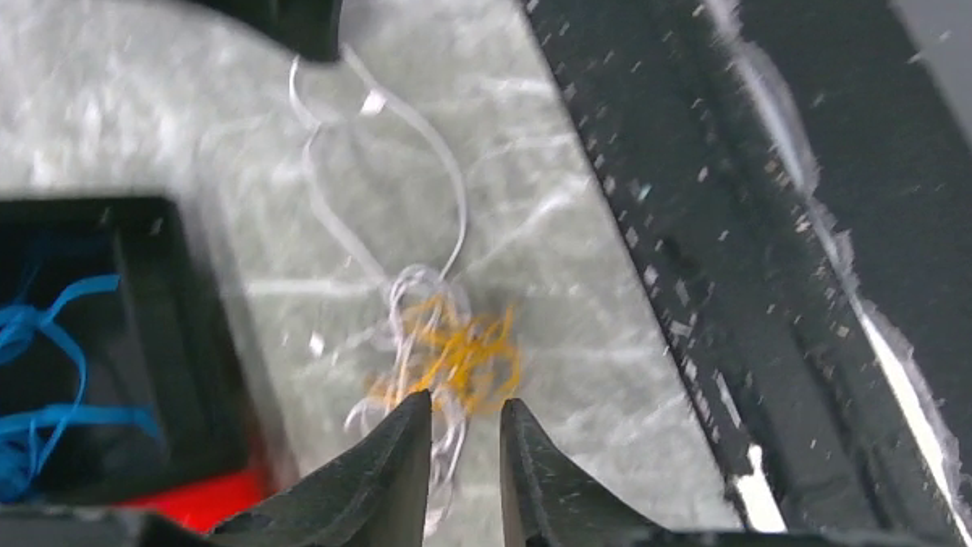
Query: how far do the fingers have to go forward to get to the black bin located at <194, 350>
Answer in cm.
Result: approx. 7.2 centimetres
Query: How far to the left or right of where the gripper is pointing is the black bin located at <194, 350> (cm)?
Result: left by 11.3 centimetres
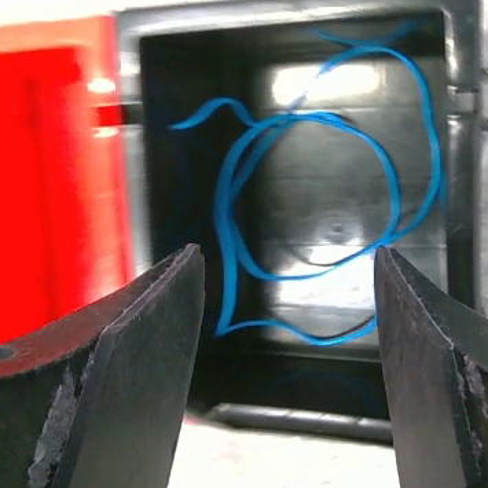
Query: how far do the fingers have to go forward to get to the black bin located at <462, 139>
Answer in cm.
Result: approx. 3.1 centimetres
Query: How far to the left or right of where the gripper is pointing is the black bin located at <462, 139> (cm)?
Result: right by 5.0 centimetres
